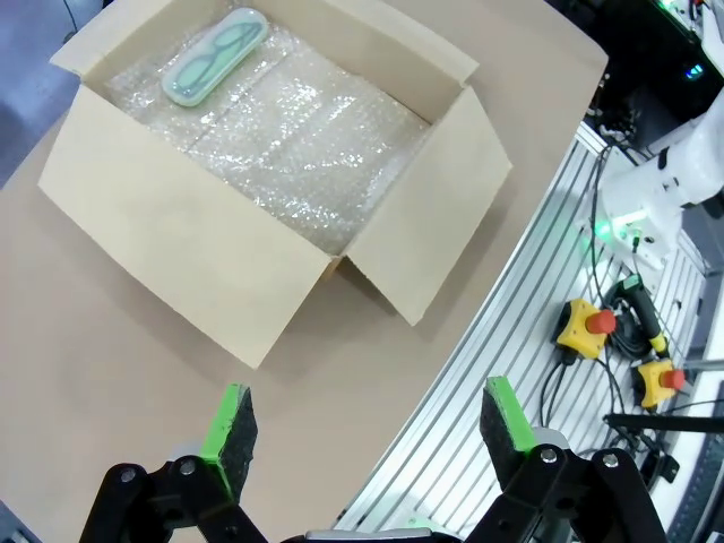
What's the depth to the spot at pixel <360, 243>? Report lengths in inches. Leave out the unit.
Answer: 13.8
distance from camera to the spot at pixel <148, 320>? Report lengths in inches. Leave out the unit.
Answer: 15.9
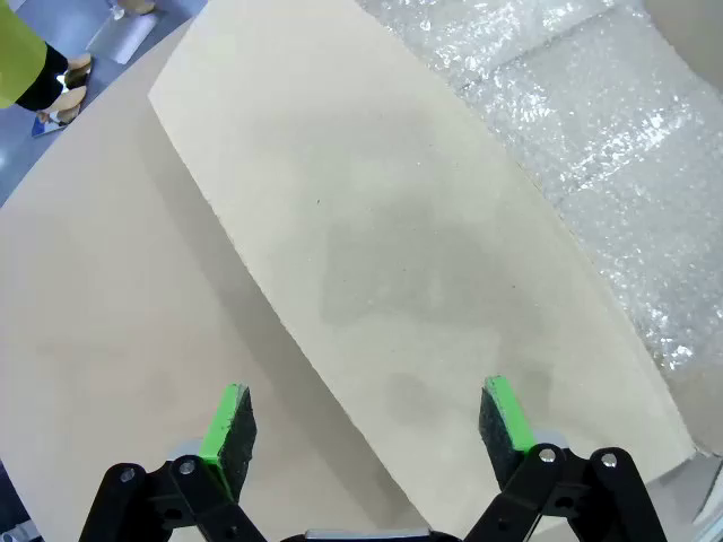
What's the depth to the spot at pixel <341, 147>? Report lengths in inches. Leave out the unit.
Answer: 6.9
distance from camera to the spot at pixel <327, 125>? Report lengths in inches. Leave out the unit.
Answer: 6.9
